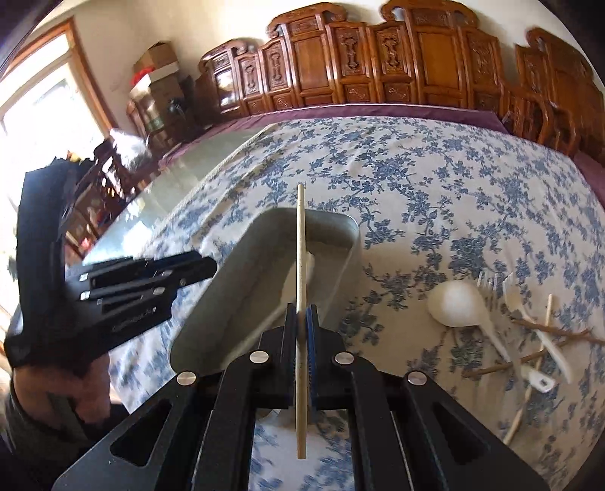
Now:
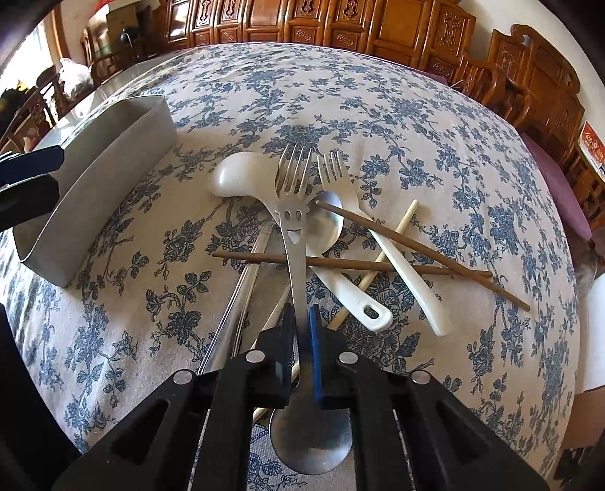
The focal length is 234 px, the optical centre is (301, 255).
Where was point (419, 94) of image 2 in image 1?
[509, 164]
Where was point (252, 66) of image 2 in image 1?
[366, 152]
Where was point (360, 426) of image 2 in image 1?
on the gripper
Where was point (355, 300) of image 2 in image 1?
[536, 378]
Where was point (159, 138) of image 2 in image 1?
[357, 265]
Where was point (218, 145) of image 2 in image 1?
[411, 268]
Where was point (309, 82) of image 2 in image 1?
[435, 175]
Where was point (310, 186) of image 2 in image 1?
[495, 302]
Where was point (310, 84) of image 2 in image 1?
[437, 177]
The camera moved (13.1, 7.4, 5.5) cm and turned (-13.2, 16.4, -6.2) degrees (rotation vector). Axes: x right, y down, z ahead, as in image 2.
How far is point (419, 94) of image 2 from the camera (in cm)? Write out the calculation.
Match in image 1: (509, 164)
Lens distortion: too large to triangulate
Estimated depth ≈ 30.4 cm
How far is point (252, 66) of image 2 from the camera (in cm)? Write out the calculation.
Match in image 1: (366, 152)
Lens distortion: too large to triangulate
Estimated depth ≈ 32.5 cm
